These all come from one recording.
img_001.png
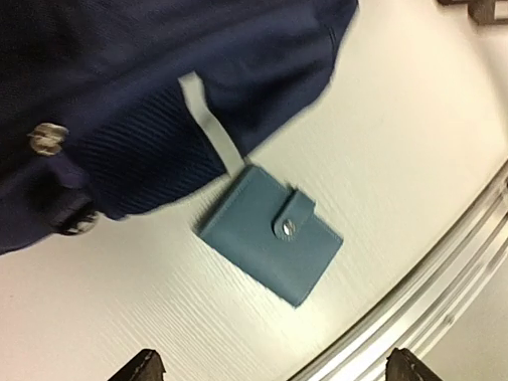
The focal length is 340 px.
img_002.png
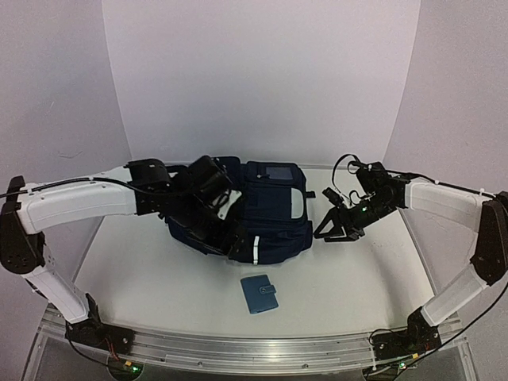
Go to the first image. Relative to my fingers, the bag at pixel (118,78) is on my left.
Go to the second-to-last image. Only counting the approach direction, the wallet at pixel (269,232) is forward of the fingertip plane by 16.9 centimeters.
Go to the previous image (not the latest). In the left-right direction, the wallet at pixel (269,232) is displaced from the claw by 0.8 centimeters to the left.
